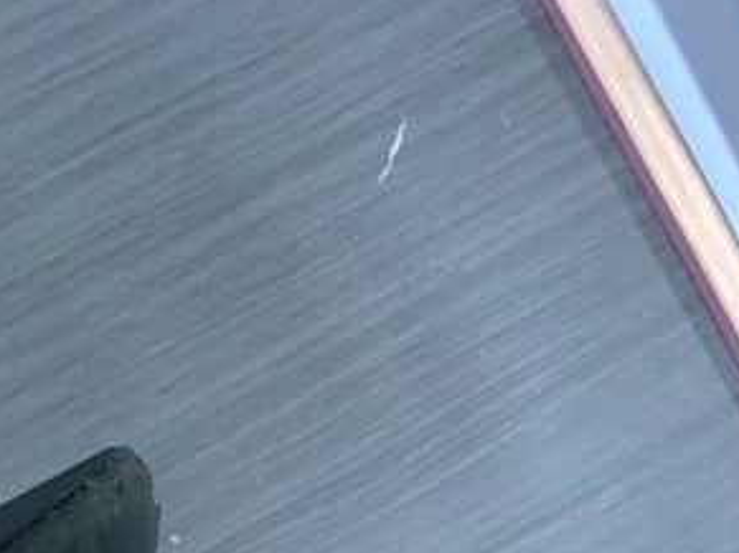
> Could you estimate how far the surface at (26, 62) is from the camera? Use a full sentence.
In camera coordinates, the surface at (26, 62) has a depth of 407 millimeters.
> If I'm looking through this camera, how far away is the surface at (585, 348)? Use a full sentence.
The picture puts the surface at (585, 348) at a depth of 399 millimeters.
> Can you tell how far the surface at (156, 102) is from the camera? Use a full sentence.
The distance from the camera to the surface at (156, 102) is 405 millimeters.
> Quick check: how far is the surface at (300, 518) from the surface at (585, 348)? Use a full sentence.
From the surface at (300, 518) to the surface at (585, 348) it is 121 millimeters.
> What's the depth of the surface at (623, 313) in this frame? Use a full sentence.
From the viewpoint of this photo, the surface at (623, 313) is 399 millimeters away.
